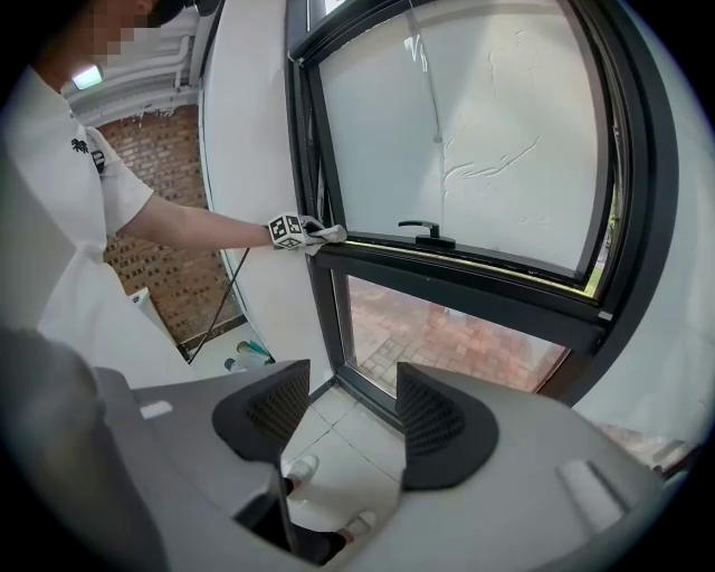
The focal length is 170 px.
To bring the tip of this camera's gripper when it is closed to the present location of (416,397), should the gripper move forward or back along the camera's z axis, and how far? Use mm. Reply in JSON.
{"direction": "back", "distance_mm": 34}

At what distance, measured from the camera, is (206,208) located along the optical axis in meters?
1.122

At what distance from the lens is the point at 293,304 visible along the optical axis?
2.304ft

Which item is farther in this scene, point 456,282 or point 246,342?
point 246,342

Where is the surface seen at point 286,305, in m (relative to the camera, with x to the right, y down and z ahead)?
(-0.287, 0.105, 0.683)

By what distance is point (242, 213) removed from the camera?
1.591 ft

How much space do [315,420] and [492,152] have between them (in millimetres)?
1327

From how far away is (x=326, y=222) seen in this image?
628mm

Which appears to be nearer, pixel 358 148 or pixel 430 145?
pixel 430 145

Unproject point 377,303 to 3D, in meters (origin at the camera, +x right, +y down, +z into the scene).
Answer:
(0.253, 0.253, 1.873)

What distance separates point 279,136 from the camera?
46.4 cm

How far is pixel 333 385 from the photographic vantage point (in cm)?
99.6

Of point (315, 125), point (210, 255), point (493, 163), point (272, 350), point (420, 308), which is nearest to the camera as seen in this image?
point (493, 163)

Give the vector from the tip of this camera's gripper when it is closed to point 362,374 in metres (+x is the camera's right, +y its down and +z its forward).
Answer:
(0.054, 0.501, 0.811)

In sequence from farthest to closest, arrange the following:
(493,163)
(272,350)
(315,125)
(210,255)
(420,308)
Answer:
(420,308)
(210,255)
(272,350)
(315,125)
(493,163)

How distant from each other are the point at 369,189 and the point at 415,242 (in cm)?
23.5

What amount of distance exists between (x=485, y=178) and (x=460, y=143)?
0.098 meters

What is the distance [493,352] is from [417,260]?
1.362m

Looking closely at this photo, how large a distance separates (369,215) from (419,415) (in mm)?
574

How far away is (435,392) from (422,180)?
0.479 m

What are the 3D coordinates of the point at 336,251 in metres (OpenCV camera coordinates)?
(-0.058, -0.096, 0.554)

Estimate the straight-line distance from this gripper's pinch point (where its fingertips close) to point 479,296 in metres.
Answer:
0.326

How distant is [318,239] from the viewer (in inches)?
21.21

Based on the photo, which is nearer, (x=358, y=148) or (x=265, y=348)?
(x=358, y=148)

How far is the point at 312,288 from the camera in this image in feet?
2.437

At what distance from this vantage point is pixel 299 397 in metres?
0.084

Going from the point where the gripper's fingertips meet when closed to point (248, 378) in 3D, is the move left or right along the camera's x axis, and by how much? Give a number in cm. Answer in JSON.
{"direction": "left", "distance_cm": 4.0}
